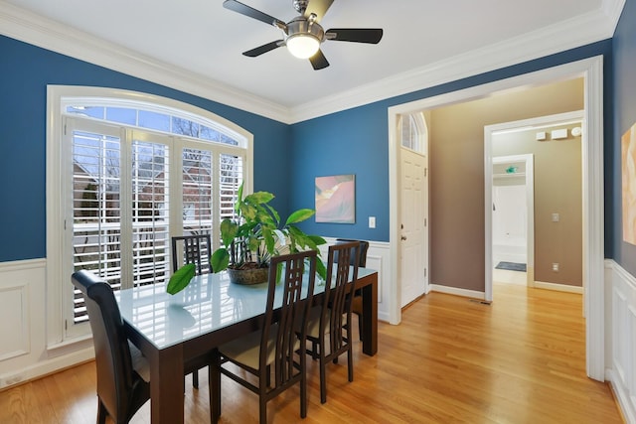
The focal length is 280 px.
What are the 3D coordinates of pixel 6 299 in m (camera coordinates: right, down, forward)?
(-2.37, 0.67, 2.16)

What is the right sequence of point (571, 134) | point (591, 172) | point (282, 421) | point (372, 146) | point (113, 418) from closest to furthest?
point (113, 418), point (282, 421), point (591, 172), point (372, 146), point (571, 134)

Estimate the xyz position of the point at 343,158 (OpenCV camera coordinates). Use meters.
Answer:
(0.34, -0.73, 3.84)

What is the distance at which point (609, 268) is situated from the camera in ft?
7.07

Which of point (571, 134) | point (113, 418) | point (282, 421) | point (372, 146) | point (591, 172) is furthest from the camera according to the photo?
point (571, 134)

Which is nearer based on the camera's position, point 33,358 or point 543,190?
point 33,358

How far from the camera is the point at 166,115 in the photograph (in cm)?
317

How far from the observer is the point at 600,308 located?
2180 millimetres

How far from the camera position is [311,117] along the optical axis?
4172mm

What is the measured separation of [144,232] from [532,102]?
5.07 meters

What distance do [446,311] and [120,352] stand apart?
3.53 meters

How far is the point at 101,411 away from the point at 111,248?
1.48 m

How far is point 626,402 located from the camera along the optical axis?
179 centimetres

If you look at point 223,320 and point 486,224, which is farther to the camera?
point 486,224

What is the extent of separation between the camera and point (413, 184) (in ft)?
12.9

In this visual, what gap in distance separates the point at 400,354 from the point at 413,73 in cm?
289

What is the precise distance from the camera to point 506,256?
290 inches

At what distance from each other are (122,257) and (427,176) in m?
4.13

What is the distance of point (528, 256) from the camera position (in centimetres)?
473

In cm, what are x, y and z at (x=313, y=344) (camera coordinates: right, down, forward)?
(-4, 103, 222)

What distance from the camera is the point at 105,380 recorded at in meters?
1.49

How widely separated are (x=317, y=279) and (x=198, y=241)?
3.96 feet

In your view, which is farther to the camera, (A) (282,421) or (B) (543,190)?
(B) (543,190)
